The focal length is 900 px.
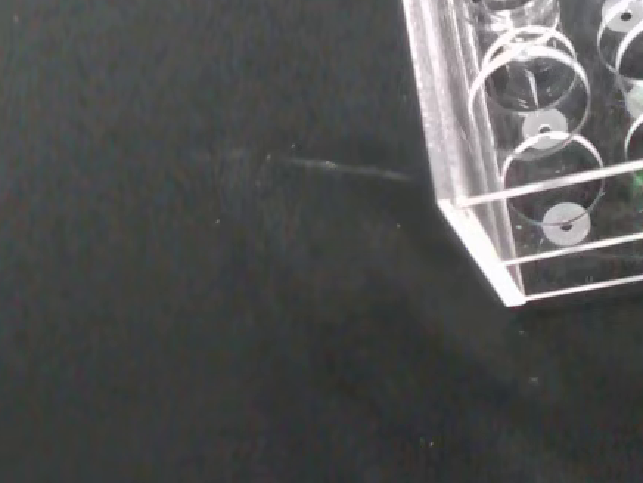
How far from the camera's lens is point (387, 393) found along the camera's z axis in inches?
8.64

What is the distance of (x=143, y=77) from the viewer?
0.272 metres

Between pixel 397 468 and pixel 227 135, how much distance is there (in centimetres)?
10.4

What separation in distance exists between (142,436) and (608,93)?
14.7 cm

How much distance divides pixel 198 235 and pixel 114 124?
49 millimetres

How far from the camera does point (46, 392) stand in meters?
0.252

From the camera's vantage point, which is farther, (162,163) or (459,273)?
(162,163)

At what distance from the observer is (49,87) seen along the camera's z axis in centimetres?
28.4

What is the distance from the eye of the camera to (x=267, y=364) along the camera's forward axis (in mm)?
232

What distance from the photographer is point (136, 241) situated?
25.6 cm

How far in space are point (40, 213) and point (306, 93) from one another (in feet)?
0.292

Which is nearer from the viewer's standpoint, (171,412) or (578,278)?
(578,278)

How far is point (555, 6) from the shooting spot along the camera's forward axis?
0.760 ft

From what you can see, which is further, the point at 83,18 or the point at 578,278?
the point at 83,18

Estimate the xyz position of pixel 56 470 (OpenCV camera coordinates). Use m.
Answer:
(-0.071, 0.061, 0.244)

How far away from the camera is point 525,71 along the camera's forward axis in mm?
231

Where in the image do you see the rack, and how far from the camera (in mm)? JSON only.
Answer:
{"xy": [598, 79], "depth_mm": 225}

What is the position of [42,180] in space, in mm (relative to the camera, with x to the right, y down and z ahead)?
(-85, -19, 274)
